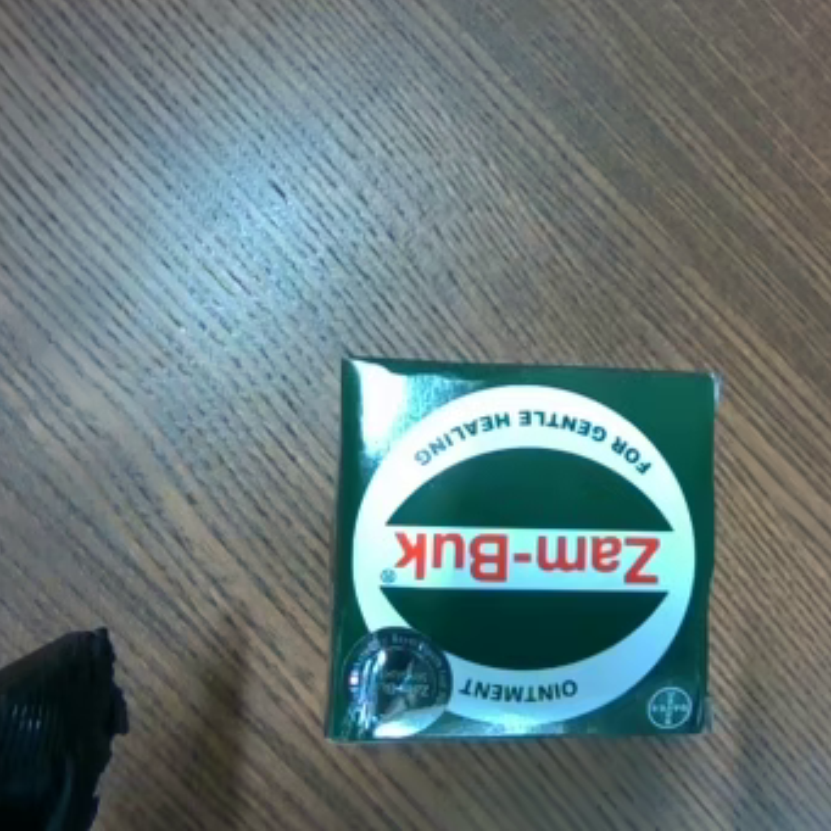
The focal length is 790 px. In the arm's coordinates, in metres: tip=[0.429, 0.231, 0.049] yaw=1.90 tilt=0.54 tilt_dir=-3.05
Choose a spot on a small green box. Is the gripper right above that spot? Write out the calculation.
Small green box: pixel (530, 500)
Spot straight below the gripper: (467, 613)
Gap right in the picture ≈ 0.011 m
Gap up in the picture ≈ 0.019 m
Picture right, in the arm's axes = (cos(yaw), sin(yaw)) = (cos(1.90), sin(1.90)) = (-0.323, 0.946)
Picture up, in the arm's axes = (-sin(yaw), cos(yaw)) = (-0.946, -0.323)
Move = gap right × picture right + gap up × picture up = 0.011 × (-0.323, 0.946) + 0.019 × (-0.946, -0.323) = (-0.022, 0.004) m
New position = tip + move = (0.429, 0.231) + (-0.022, 0.004) = (0.407, 0.235) m
Length of the move = √((-0.022)² + 0.004²) = 0.022 m
Lined up (within 0.02 m)? 0.022 ≥ 0.02, so no
